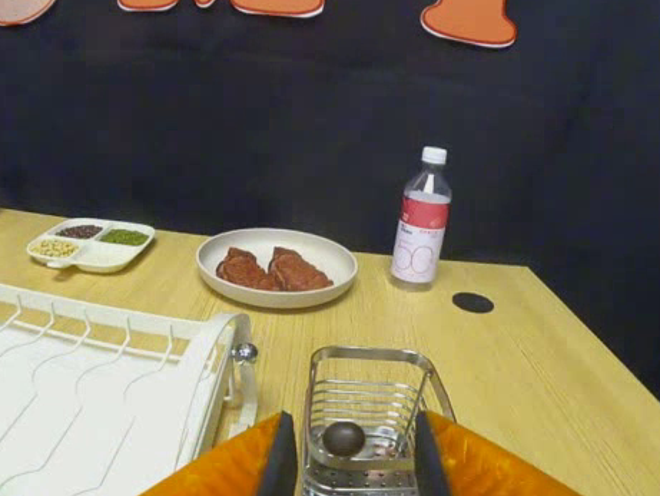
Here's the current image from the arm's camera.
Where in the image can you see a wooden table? (551, 399)
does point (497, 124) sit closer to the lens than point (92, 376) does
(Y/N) N.
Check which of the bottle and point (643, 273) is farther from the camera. Point (643, 273) is deeper.
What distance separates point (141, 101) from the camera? Roughly 0.655 meters from the viewpoint.
